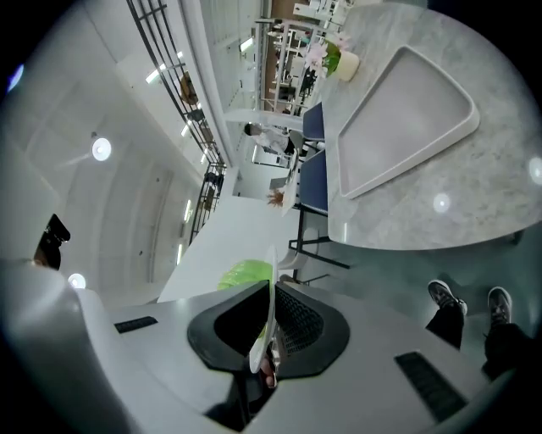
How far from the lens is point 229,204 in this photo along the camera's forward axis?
3.25 m

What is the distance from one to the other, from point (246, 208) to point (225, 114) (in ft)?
8.24

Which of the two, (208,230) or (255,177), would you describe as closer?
(208,230)

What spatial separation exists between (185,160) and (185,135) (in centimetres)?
121.1

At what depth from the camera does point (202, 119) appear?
9.967 feet

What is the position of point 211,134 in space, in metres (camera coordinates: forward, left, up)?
(3.632, 2.037, 2.907)

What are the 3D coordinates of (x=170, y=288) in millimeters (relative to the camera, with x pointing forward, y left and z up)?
(2610, 2659, -1822)

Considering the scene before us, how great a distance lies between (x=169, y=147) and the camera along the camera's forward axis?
3954 mm

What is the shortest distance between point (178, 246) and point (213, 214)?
5459 millimetres

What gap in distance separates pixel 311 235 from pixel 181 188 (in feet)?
25.09

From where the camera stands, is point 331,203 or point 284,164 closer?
point 331,203

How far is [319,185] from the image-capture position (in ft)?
2.17

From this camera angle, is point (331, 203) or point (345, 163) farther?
point (331, 203)

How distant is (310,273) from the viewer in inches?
91.11

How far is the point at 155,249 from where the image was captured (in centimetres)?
476.8

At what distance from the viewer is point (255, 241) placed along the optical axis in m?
3.00

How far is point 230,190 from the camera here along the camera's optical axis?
4.80m

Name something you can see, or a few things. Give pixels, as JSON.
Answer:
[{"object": "cabbage", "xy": [244, 275]}]
